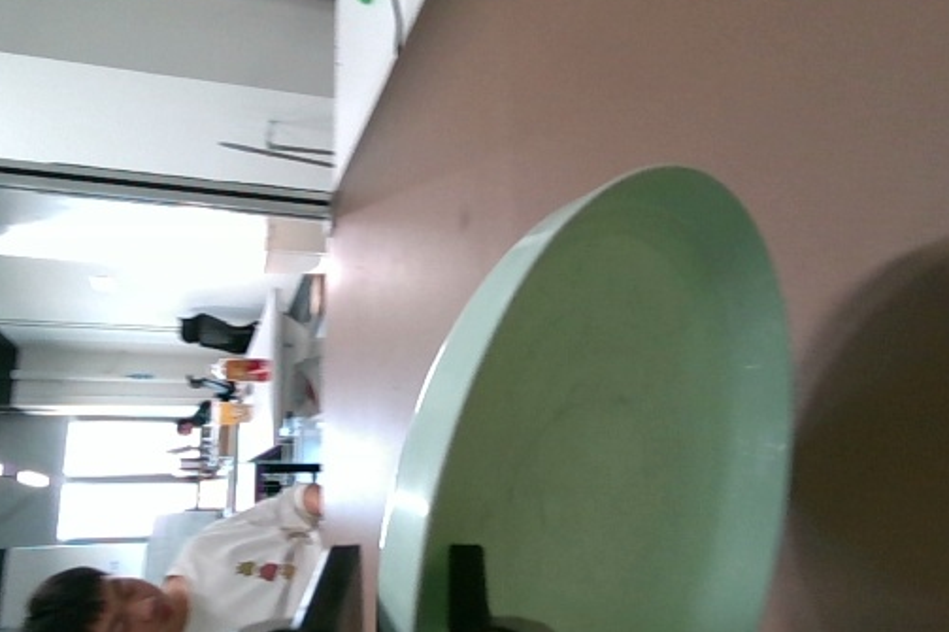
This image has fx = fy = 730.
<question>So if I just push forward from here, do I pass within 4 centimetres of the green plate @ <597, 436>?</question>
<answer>No</answer>
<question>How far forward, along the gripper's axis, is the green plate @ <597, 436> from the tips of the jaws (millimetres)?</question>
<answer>About 49 millimetres</answer>
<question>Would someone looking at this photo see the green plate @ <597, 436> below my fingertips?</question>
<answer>No</answer>
